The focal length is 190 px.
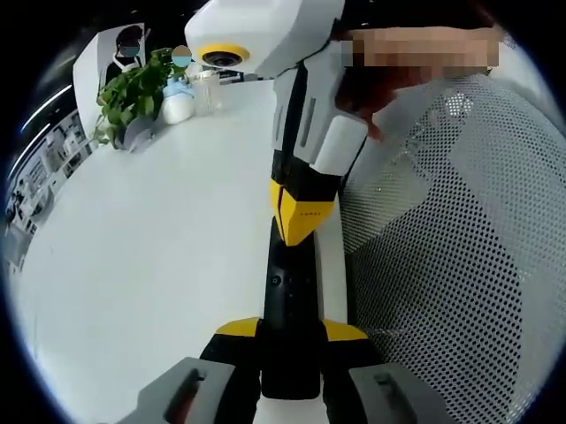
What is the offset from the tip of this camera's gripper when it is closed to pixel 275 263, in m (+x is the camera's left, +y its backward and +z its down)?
(0.010, -0.013, -0.023)

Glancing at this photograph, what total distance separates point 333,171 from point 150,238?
0.206m

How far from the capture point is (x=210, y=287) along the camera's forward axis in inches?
5.57

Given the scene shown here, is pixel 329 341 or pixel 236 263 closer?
pixel 329 341

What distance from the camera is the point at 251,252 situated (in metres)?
0.165

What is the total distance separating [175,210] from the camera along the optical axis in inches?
7.78

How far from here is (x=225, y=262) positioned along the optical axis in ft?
0.516

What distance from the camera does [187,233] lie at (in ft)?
0.578

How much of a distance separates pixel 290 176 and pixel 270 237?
0.239 ft

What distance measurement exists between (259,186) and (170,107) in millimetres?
466

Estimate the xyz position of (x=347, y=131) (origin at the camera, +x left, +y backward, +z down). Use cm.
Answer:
(-2.3, -7.1, -4.1)

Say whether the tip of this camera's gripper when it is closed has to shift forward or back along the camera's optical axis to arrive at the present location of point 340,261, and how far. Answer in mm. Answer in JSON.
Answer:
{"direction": "forward", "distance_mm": 35}

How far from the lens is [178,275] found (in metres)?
0.146

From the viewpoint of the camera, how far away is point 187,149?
0.993ft

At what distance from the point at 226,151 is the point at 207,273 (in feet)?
0.727

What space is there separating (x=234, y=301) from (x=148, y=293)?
9.2cm

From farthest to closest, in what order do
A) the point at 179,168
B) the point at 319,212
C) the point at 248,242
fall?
1. the point at 179,168
2. the point at 248,242
3. the point at 319,212

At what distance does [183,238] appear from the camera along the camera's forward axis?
173 mm

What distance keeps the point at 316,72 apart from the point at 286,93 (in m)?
0.038

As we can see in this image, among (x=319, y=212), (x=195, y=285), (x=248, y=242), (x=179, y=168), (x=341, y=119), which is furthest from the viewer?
(x=179, y=168)

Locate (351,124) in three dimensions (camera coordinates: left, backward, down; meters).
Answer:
(-0.025, -0.069, -0.043)

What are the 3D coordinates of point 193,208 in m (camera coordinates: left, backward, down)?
(0.118, -0.199, -0.021)

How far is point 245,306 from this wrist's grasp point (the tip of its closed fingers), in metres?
0.038

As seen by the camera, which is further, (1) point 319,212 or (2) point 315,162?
(1) point 319,212

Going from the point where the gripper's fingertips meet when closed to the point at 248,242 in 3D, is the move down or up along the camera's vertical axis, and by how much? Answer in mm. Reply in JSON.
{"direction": "up", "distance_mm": 35}

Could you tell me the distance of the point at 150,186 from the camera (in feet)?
0.757

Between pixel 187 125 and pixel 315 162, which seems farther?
pixel 187 125
